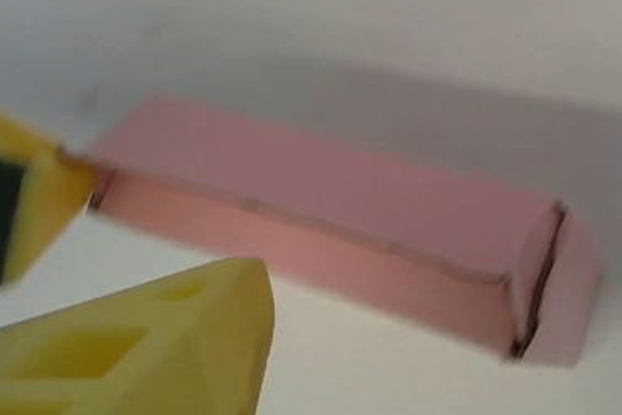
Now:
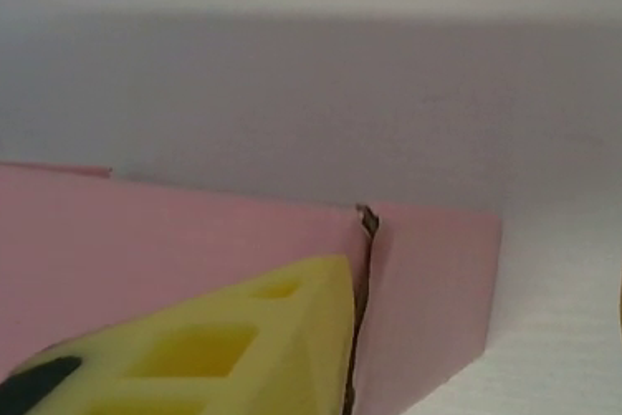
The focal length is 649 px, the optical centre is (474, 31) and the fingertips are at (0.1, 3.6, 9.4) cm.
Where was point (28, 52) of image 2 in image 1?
[228, 69]
